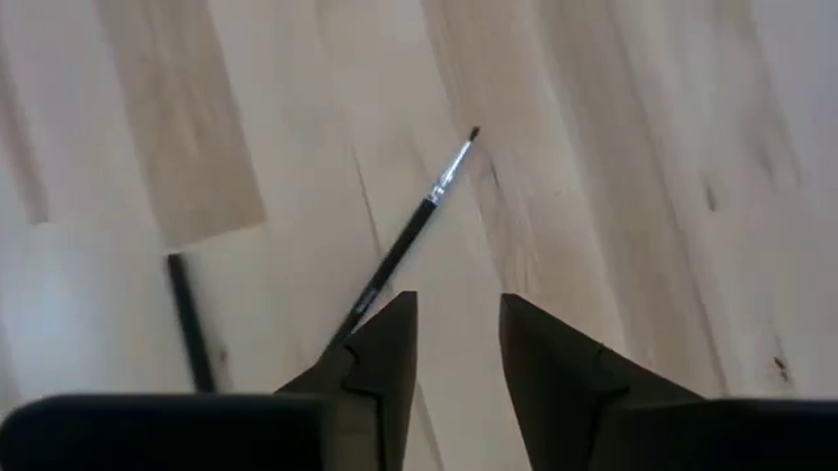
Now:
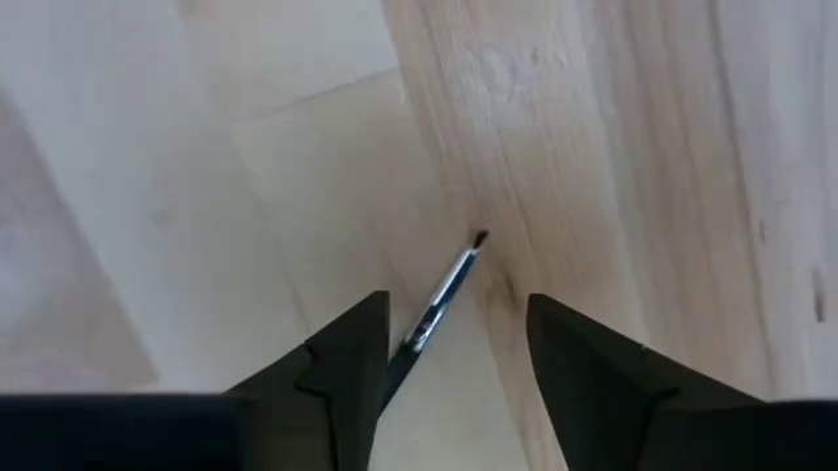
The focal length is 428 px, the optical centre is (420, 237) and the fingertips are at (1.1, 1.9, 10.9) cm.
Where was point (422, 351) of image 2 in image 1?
[437, 205]
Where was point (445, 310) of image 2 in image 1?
[452, 181]
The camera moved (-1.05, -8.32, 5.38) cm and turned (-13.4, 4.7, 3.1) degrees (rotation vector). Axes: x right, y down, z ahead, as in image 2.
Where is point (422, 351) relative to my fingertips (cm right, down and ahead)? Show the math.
Match in image 1: (437, 205)
Lens distortion: small
Corrected for the turn = (437, 205) rotated by (13.4, -4.7, -3.1) degrees = (397, 101)
Disparity in y = 101 - 351 = -250 px
Pixels from centre = 101 - 237 = -136 px
Depth = (focal length * move down - pixels from centre * move ahead) / disparity = (428 * (-8.32) - (-136) * 5.38) / (-250) = (-3560.96 - (-731.68)) / (-250) = -2829.28 / (-250) = 11.3 cm
Right of the camera = (x - centre x) * depth / focal length = (422 - 420) * 11.3 / 428 = 0.1 cm
Down from the camera = (y - centre y) * depth / focal length = (351 - 237) * 11.3 / 428 = 3.0 cm
Offset = (right, down, depth) - fingertips = (0.1, 3.0, 11.3) - (1.1, 1.9, 10.9) = (-1.0, 1.1, 0.4) cm
Between the fingers? maybe
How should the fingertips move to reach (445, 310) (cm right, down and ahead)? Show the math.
Match in image 1: (452, 181)
Lens distortion: small
Corrected for the turn = (452, 181) rotated by (13.4, -4.7, -3.1) degrees = (411, 73)
Disparity in y = 73 - 310 = -237 px
Pixels from centre = 73 - 237 = -164 px
Depth = (focal length * move down - pixels from centre * move ahead) / disparity = (428 * (-8.32) - (-164) * 5.38) / (-237) = (-3560.96 - (-882.32)) / (-237) = -2678.64 / (-237) = 11.3 cm
Right of the camera = (x - centre x) * depth / focal length = (445 - 420) * 11.3 / 428 = 0.7 cm
Down from the camera = (y - centre y) * depth / focal length = (310 - 237) * 11.3 / 428 = 1.9 cm
Offset = (right, down, depth) - fingertips = (0.7, 1.9, 11.3) - (1.1, 1.9, 10.9) = (-0.4, 0.0, 0.4) cm
Between the fingers? yes
